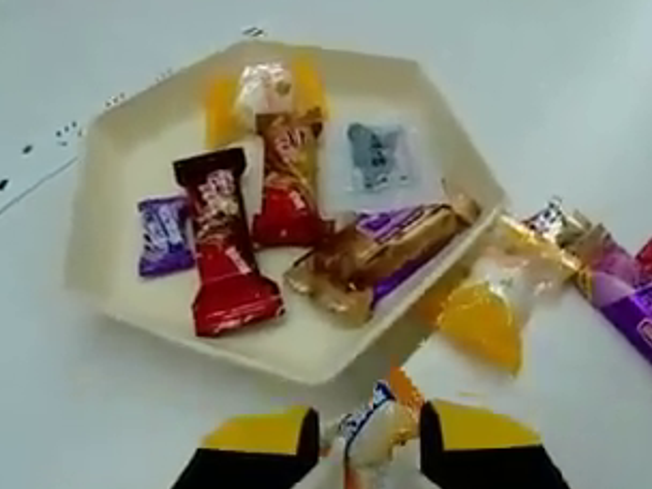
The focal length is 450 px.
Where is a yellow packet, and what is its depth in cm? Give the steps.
Position in the image: (267, 89)
Endpoints: (207, 113), (321, 82)
Size in the image = √((321 - 207)² + (113 - 82)²) = 118 px
Real size ≈ 7.0 cm
Distance = focal length × real size / size in the image = 450 × 7.0 / 118 = 26.7 cm
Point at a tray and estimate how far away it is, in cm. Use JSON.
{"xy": [134, 142], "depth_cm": 23.9}
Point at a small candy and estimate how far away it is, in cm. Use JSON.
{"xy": [234, 299], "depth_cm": 17.5}
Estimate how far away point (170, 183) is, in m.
0.227
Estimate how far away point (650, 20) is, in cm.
43.4
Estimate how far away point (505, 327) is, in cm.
17.0
